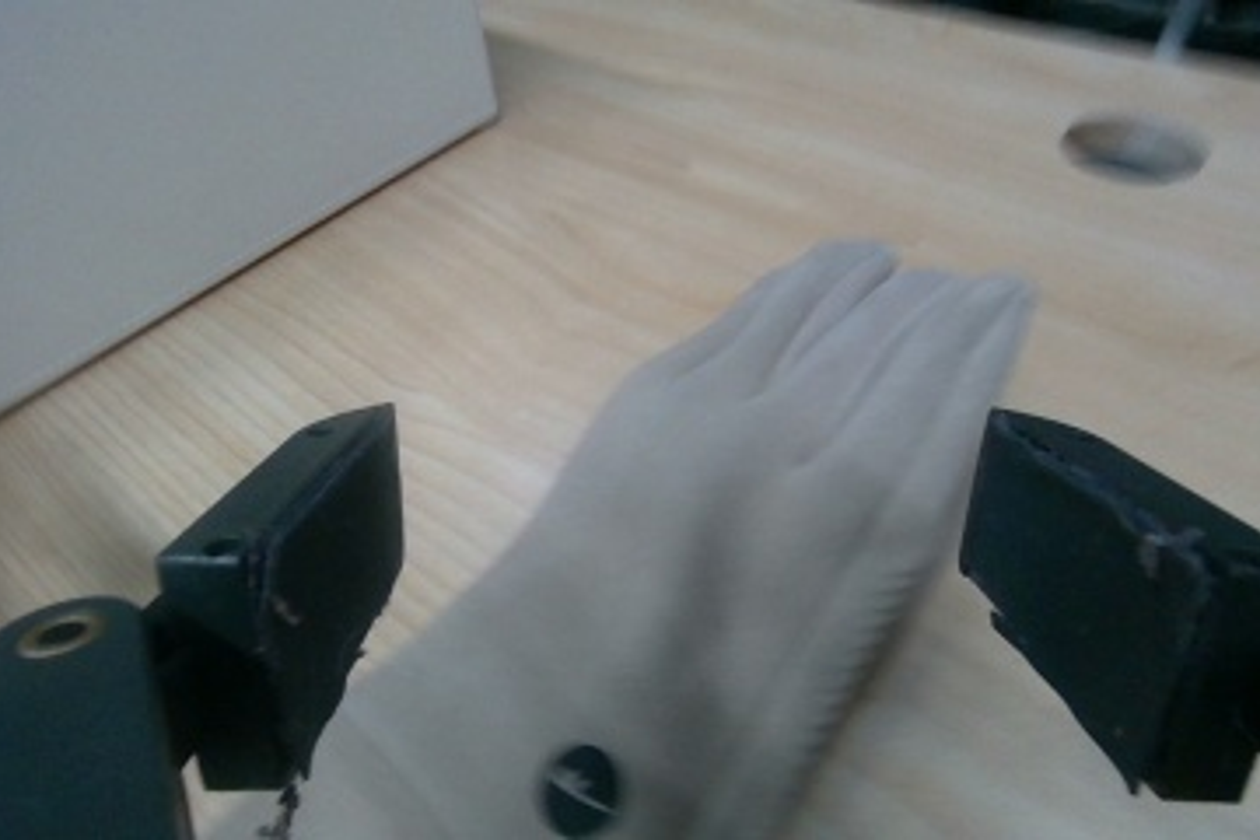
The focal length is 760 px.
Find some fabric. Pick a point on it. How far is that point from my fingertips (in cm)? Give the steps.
Where the fingertips would meet: pixel (667, 463), depth ~ 11.2 cm
Fabric: pixel (610, 705), depth ~ 17.0 cm
Forward = object depth - fingertip depth = 17.0 - 11.2 = 5.8 cm
Right of the fingertips ~ -0.8 cm
Down from the fingertips ~ 5.8 cm
Total distance = sqrt(forward**2 + right**2 + down**2) = sqrt(5.8**2 + (-0.8)**2 + 5.8**2) = 8.2 cm
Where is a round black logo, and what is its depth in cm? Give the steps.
Pixel: (579, 778)
Edges: (544, 792), (617, 792)
Apparent size = 617 - 544 = 73 px
True size ~ 1.5 cm
Depth = focal length * true size / apparent size = 760 * 1.5 / 73 = 15.6 cm
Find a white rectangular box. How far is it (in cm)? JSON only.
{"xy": [117, 141], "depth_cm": 23.8}
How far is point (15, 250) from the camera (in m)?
0.230
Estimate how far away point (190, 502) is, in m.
0.219
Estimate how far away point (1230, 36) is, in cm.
149.2
